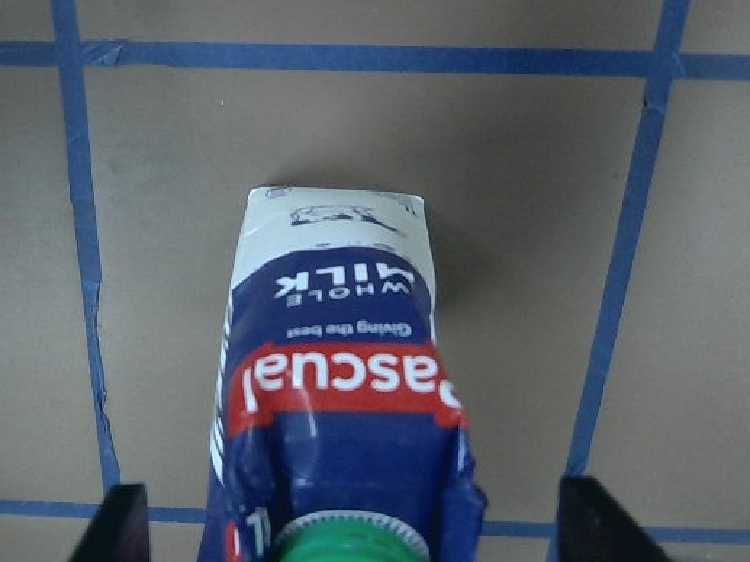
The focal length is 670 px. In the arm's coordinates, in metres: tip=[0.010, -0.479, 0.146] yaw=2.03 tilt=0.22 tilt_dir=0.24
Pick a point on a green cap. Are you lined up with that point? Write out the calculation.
Green cap: pixel (350, 559)
Where the gripper would land: (341, 272)
Offset right in the picture ≈ 0.000 m
Offset up in the picture ≈ 0.016 m (as if seen from straight overhead; perspective puts the point's pixel below the landing spot)
Picture right, in the arm's axes = (cos(yaw), sin(yaw)) = (cos(2.03), sin(2.03)) = (-0.443, 0.896)
Picture up, in the arm's axes = (-sin(yaw), cos(yaw)) = (-0.896, -0.443)
Move = offset right * picture right + offset up * picture up = 0.000 * (-0.443, 0.896) + 0.016 * (-0.896, -0.443) = (-0.014, -0.007) m
New position = tip + move = (0.010, -0.479) + (-0.014, -0.007) = (-0.004, -0.486) m
Length of the move = sqrt((-0.014)^2 + (-0.007)^2) = 0.016 m
Lined up (within 0.02 m)? 0.016 < 0.02, so yes
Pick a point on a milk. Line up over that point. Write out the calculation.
Milk: pixel (332, 339)
Where the gripper would land: (341, 272)
Offset right in the picture ≈ -0.003 m
Offset up in the picture ≈ 0.043 m (as if seen from straight overhead; perspective puts the point's pixel below the landing spot)
Picture right, in the arm's axes = (cos(yaw), sin(yaw)) = (cos(2.03), sin(2.03)) = (-0.443, 0.896)
Picture up, in the arm's axes = (-sin(yaw), cos(yaw)) = (-0.896, -0.443)
Move = offset right * picture right + offset up * picture up = -0.003 * (-0.443, 0.896) + 0.043 * (-0.896, -0.443) = (-0.037, -0.022) m
New position = tip + move = (0.010, -0.479) + (-0.037, -0.022) = (-0.027, -0.501) m
Length of the move = sqrt((-0.037)^2 + (-0.022)^2) = 0.043 m
Lined up already (within 0.02 m)? 0.043 >= 0.02, so no
